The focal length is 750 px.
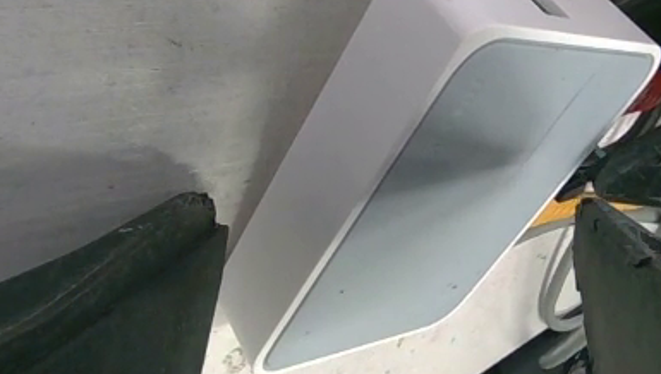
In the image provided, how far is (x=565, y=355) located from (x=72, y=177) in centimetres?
41.5

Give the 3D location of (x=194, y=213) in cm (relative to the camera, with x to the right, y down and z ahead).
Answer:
(-2.3, 0.4, 13.6)

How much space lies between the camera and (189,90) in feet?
0.46

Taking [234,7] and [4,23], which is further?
[234,7]

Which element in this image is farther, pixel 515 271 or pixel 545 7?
pixel 515 271

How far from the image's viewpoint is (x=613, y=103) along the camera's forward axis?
159 millimetres

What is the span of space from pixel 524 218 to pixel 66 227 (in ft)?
0.34

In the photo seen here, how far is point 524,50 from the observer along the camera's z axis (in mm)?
125

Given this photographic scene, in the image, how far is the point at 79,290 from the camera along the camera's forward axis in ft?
0.32

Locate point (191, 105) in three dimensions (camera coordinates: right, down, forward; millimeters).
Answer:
(-26, -15, 142)

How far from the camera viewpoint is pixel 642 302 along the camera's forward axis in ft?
0.32

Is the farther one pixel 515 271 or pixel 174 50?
pixel 515 271

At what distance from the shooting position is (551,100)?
14.3 centimetres

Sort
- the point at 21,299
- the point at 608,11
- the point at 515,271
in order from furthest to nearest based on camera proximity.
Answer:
the point at 515,271, the point at 608,11, the point at 21,299

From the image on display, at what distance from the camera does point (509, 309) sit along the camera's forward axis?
1.194ft

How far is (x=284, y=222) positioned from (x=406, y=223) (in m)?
0.03

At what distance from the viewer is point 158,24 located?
126mm

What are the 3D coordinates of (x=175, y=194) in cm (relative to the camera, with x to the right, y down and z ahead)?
(-3.0, 0.1, 15.4)

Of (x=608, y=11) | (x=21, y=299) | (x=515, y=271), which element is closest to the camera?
(x=21, y=299)

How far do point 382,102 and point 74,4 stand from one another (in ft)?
0.17

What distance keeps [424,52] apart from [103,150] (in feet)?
0.19

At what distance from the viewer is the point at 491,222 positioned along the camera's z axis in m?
0.17

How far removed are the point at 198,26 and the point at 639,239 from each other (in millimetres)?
82
